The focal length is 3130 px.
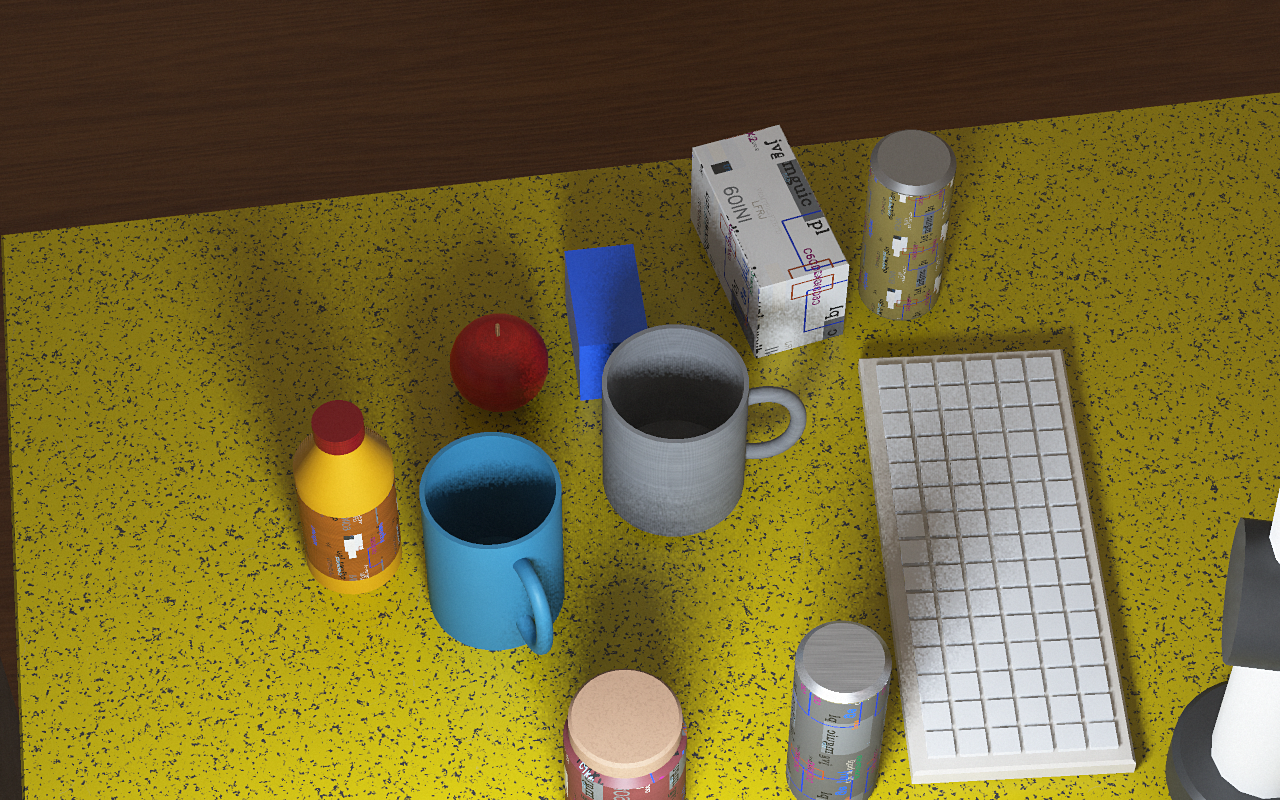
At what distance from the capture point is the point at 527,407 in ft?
6.486

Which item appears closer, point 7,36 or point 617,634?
point 617,634

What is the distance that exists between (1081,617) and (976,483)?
0.113 meters

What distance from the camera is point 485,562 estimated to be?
70.62 inches

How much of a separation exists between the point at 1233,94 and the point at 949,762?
5.154 feet

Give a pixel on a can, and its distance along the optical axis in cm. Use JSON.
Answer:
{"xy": [837, 712], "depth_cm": 171.0}

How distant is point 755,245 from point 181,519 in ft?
1.295

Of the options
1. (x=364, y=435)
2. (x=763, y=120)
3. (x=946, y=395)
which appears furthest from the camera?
(x=763, y=120)

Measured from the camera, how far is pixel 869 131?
319.7cm

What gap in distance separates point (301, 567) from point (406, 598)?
69 mm

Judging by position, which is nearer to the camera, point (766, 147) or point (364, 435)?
point (364, 435)

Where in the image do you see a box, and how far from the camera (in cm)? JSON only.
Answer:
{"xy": [768, 241], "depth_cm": 196.3}

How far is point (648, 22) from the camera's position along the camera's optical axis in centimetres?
328.4

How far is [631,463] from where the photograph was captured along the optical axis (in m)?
1.871

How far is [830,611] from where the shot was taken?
1.889m

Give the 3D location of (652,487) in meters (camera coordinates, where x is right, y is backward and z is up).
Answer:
(0.008, -1.881, -0.053)

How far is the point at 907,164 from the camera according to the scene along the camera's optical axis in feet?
6.302

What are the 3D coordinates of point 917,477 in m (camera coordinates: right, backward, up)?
(0.171, -1.930, -0.048)

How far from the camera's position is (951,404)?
1959 millimetres
